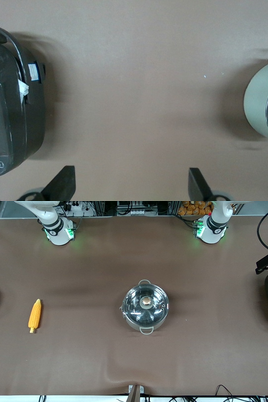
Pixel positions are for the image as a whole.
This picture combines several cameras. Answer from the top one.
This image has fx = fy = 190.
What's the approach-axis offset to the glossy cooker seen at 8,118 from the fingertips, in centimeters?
27.7 centimeters

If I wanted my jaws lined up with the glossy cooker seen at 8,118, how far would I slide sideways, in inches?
12.0 inches left

